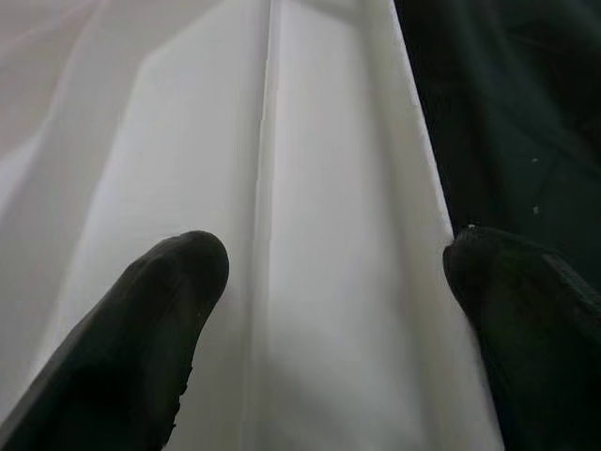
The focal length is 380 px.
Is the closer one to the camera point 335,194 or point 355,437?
point 355,437

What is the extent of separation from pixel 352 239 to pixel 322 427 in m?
0.07

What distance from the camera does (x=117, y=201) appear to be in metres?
0.16

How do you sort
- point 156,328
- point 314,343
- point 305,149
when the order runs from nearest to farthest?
1. point 156,328
2. point 314,343
3. point 305,149

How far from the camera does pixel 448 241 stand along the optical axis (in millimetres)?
115

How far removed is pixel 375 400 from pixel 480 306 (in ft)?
0.16

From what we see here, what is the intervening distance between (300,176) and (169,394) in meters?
0.12

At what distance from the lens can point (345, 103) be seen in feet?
0.66

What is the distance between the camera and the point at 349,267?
0.458ft

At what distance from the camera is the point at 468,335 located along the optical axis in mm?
94

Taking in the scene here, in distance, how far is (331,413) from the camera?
0.376 ft

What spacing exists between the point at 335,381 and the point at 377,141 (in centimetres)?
11.1

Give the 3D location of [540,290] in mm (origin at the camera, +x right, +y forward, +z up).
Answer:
(43, 69, -12)

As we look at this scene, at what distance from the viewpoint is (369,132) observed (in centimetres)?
18.7

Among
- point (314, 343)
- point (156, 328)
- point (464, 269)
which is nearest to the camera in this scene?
point (156, 328)

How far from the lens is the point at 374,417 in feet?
0.37

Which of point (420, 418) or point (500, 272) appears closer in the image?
point (500, 272)

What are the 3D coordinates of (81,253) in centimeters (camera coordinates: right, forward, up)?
(-8.4, 14.5, -1.1)

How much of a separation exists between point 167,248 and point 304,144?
4.29 inches

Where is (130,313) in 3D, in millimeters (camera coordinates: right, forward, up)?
(-28, 62, -15)

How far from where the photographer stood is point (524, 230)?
0.470 feet
